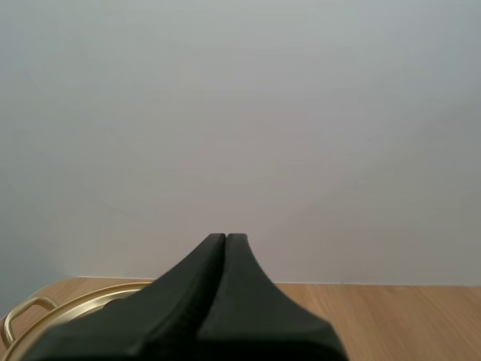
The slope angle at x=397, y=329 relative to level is 0°.
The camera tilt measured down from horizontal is 13°.
